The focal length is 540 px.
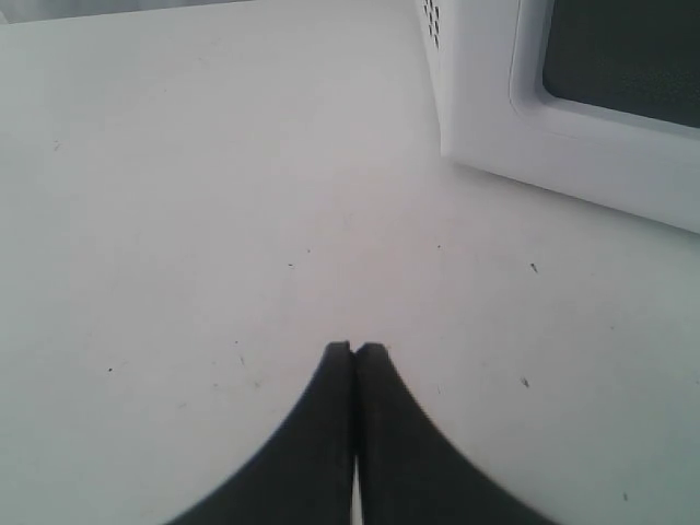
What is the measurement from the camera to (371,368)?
10.2 centimetres

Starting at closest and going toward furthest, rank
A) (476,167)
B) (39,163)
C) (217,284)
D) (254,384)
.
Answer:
(254,384)
(217,284)
(476,167)
(39,163)

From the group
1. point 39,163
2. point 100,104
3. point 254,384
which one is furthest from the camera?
point 100,104

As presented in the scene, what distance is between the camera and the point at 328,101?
47.4 cm

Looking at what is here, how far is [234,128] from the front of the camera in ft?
1.47

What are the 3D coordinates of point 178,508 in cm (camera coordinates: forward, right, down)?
(21.6, -6.7, 10.7)

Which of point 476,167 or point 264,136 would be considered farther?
point 264,136

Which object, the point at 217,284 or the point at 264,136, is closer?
the point at 217,284

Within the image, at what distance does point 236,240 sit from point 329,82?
0.23 metres

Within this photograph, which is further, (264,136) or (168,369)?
(264,136)

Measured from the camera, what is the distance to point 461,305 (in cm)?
28.5

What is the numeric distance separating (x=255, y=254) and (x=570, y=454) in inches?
7.78

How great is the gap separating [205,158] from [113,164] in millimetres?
70

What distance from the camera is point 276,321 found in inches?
11.25

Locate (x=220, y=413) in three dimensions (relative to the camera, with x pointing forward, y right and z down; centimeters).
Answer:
(24.6, -5.8, 8.0)

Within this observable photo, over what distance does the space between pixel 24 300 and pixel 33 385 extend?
0.218ft

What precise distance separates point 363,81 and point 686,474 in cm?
39.1

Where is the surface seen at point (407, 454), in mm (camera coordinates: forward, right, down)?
(75, 8, 30)

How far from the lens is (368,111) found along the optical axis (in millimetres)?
455

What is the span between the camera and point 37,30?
67.3 centimetres

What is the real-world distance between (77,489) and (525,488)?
0.18 metres

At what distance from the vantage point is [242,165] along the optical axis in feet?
1.33

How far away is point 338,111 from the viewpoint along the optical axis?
1.506ft
